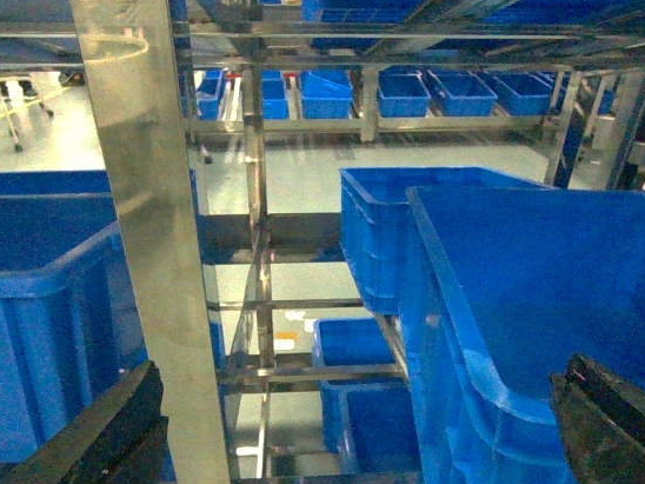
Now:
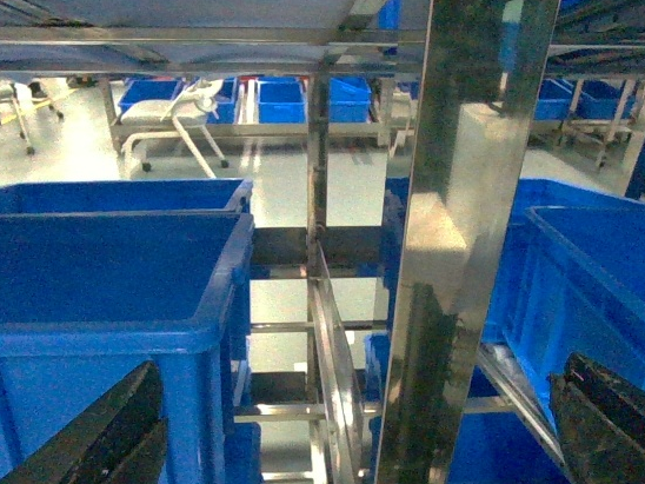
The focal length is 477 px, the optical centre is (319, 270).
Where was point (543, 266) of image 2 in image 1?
[411, 238]
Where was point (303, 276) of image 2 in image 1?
[249, 261]
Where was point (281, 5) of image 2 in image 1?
hidden
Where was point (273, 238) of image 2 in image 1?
[220, 225]
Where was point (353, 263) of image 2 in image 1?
[299, 249]
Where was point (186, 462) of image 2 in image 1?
[52, 397]
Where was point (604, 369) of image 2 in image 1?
on the gripper
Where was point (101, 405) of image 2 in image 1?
on the gripper
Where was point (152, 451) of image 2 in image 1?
on the gripper
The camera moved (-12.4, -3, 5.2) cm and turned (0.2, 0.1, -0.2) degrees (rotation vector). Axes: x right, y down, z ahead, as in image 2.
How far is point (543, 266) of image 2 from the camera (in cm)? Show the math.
Match in image 1: (411, 238)
Lens distortion: small
Without the rotation = (411, 238) rotated by (-0.2, -0.1, 0.2) degrees = (410, 240)
Disparity in x = 410 - 543 = -133 px
Pixels from centre = 410 - 319 = 91 px
Depth = (focal length * move right - pixels from centre * move ahead) / disparity = (477 * (-12.4) - 91 * 5.2) / (-133) = (-5914.8 - 473.2) / (-133) = -6388 / (-133) = 48.0 cm
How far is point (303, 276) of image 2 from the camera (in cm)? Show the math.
Match in image 1: (249, 261)
Lens distortion: small
Without the rotation = (249, 261) rotated by (-0.2, -0.1, 0.2) degrees = (248, 262)
Disparity in x = 248 - 303 = -55 px
Pixels from centre = 248 - 319 = -71 px
Depth = (focal length * move right - pixels from centre * move ahead) / disparity = (477 * (-12.4) - (-71) * 5.2) / (-55) = (-5914.8 - (-369.2)) / (-55) = -5545.6 / (-55) = 100.8 cm
